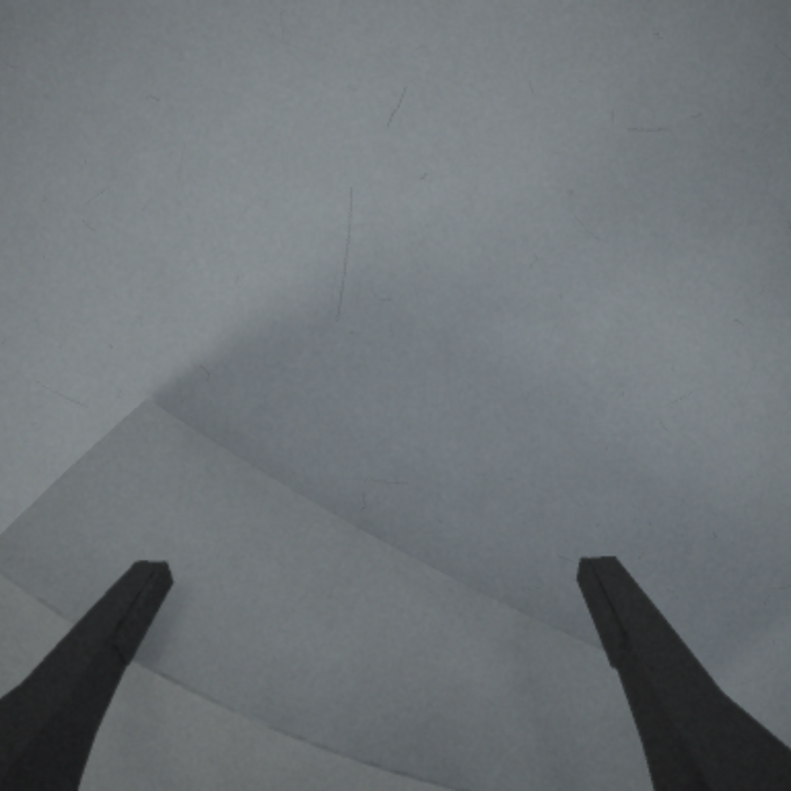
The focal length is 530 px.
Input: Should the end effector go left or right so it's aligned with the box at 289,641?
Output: Left.
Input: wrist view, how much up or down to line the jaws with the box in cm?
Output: Down by 3 centimeters.
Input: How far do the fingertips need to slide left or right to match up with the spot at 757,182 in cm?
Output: Right by 13 centimeters.
